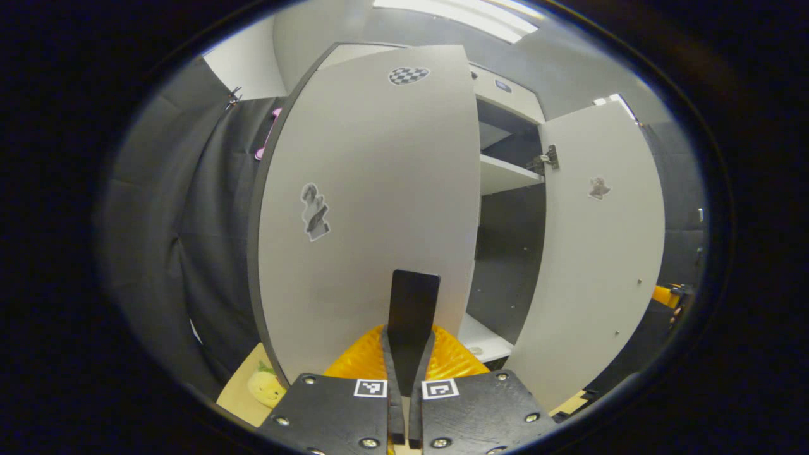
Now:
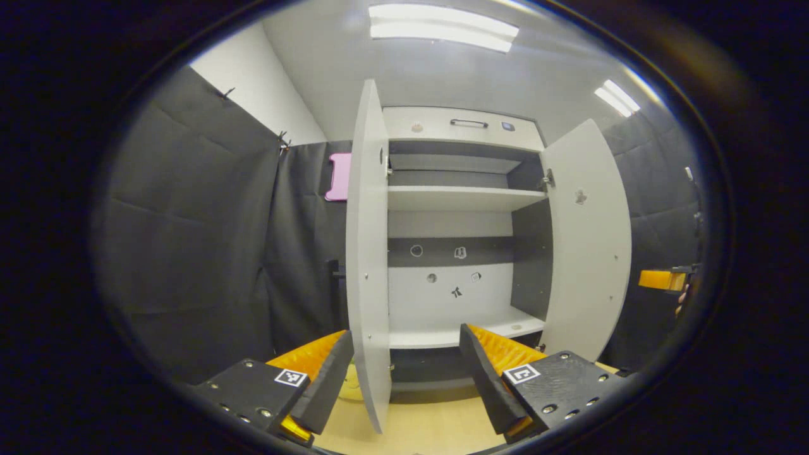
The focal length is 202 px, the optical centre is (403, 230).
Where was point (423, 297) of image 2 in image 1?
hidden
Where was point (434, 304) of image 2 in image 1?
hidden
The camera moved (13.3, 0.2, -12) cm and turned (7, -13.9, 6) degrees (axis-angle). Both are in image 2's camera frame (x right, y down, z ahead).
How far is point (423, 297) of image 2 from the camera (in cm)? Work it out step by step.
In image 1: hidden, so can't triangulate
Depth by eye: about 74.5 cm
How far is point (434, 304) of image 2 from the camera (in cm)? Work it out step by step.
In image 1: hidden, so can't triangulate
Depth by eye: about 74.1 cm
